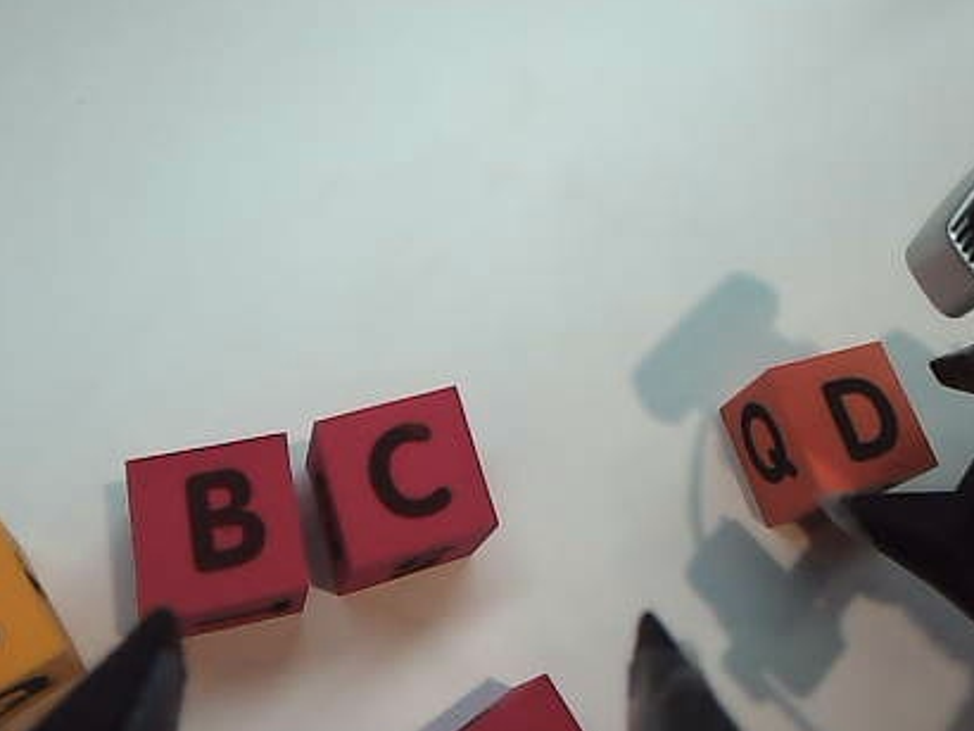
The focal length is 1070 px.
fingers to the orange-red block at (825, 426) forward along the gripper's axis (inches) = 9.8
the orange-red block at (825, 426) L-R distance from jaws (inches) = 4.9 right
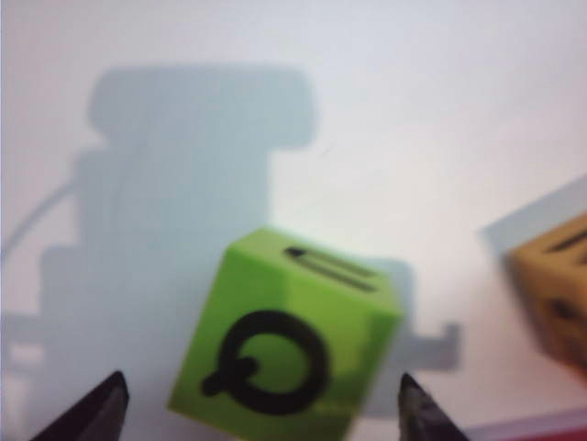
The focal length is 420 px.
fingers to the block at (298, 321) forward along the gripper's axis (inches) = 0.8
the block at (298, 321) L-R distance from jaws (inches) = 0.3 right
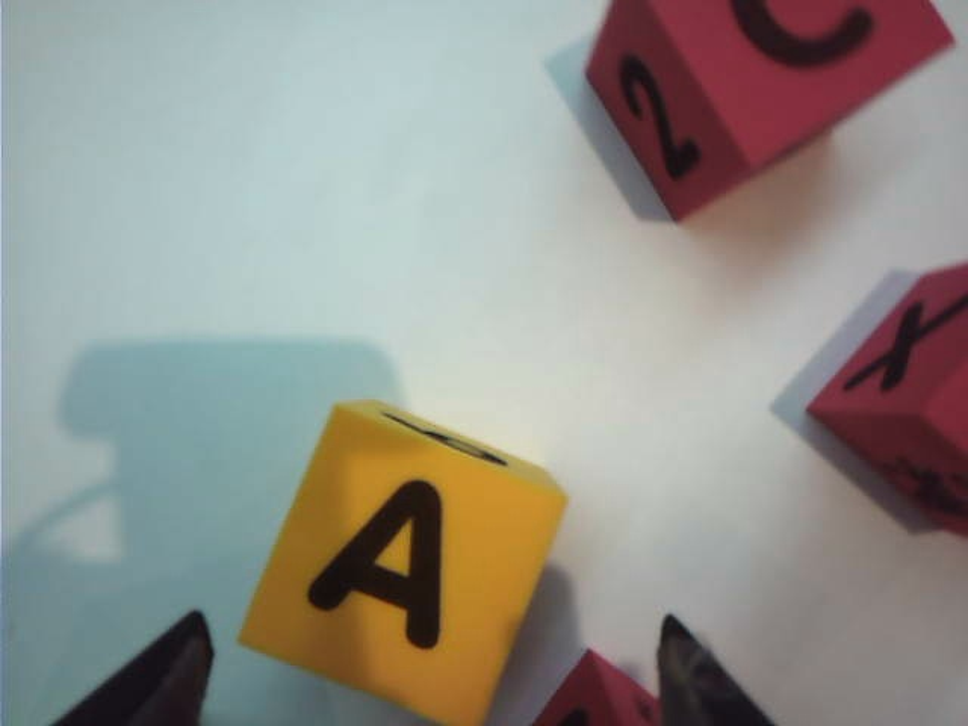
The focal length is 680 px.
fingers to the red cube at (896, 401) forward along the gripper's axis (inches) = 2.5
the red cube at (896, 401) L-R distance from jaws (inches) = 3.7 right
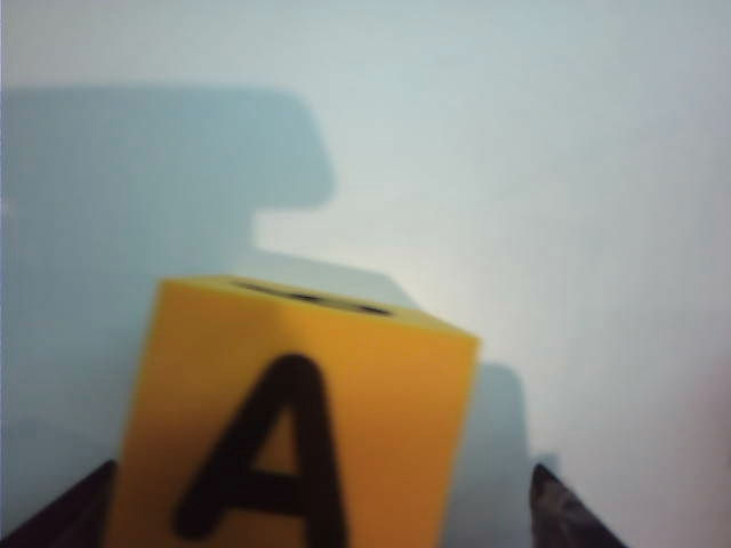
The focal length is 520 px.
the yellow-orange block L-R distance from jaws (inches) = 0.1 left
